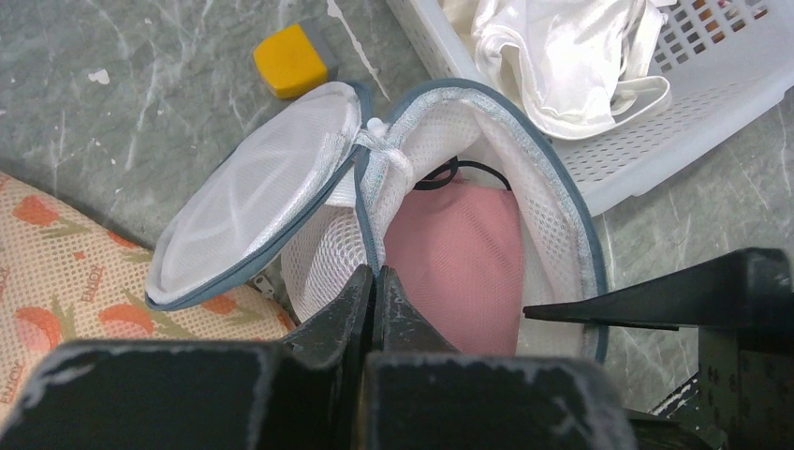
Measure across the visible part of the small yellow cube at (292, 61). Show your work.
True size ~ 5.3 cm
Endpoints: (262, 77), (326, 45)
Size in the image = sqrt((326 - 262)**2 + (77 - 45)**2) = 72 px
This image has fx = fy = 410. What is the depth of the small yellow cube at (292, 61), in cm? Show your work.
Distance from the camera = focal length * true size / size in the image = 410 * 5.3 / 72 = 30.2 cm
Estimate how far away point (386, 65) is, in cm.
32.7
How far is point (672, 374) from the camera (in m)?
0.346
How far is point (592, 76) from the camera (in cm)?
32.6
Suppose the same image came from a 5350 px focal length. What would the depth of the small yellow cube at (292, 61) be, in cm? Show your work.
Distance from the camera = focal length * true size / size in the image = 5350 * 5.3 / 72 = 393.8 cm
